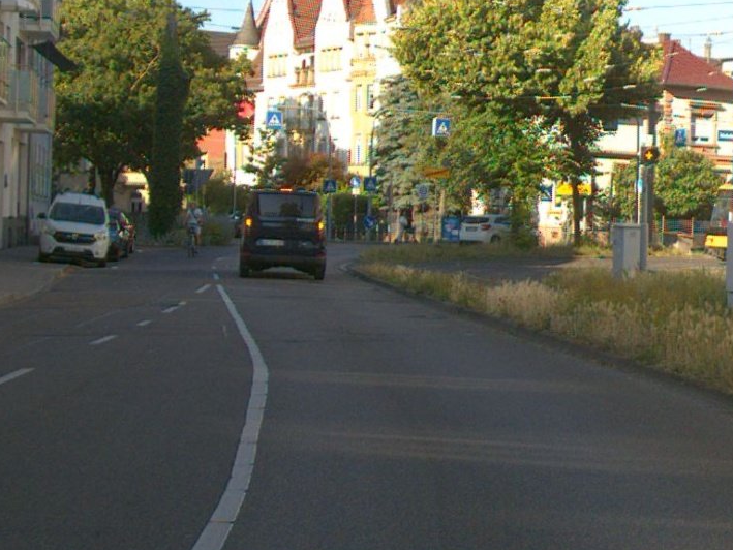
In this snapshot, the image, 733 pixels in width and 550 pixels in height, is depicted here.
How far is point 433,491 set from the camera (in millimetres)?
9597

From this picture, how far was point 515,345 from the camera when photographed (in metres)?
20.0

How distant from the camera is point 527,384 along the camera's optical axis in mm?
15330

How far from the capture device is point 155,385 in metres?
15.7

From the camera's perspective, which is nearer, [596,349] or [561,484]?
[561,484]

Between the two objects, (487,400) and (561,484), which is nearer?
(561,484)

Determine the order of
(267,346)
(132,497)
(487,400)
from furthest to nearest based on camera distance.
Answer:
(267,346) → (487,400) → (132,497)

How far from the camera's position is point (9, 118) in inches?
1895

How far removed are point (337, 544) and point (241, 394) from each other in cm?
682

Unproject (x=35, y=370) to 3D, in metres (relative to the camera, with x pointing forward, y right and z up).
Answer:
(17.44, -3.27, -0.90)

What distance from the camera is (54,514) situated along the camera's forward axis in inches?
355

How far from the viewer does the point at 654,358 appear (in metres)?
16.1

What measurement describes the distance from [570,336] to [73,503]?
1125cm

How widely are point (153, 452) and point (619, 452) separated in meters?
3.07

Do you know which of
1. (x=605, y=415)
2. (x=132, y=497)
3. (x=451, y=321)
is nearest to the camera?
(x=132, y=497)

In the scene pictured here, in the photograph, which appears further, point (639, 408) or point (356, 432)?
point (639, 408)

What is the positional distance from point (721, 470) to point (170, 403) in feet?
18.5

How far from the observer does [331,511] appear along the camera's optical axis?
8991 millimetres

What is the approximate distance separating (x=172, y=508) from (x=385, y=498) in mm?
1141

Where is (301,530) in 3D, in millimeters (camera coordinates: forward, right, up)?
(8401, -307, -1199)

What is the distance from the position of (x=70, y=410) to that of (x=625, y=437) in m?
4.74

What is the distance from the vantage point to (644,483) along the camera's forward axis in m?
9.53

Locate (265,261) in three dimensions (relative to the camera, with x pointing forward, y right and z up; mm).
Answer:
(38790, -2258, 302)
